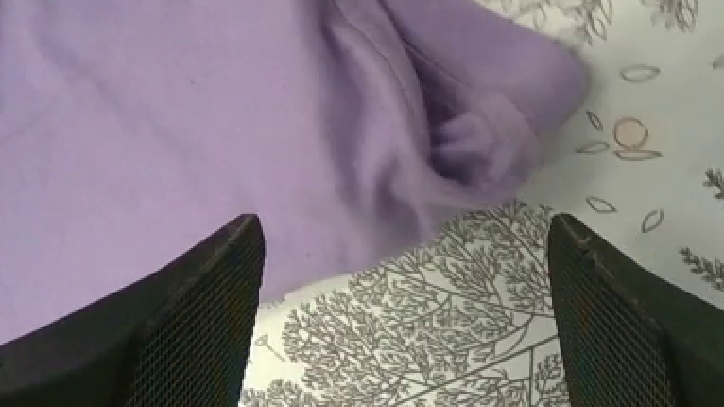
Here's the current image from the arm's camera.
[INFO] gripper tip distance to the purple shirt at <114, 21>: 0.121 meters.
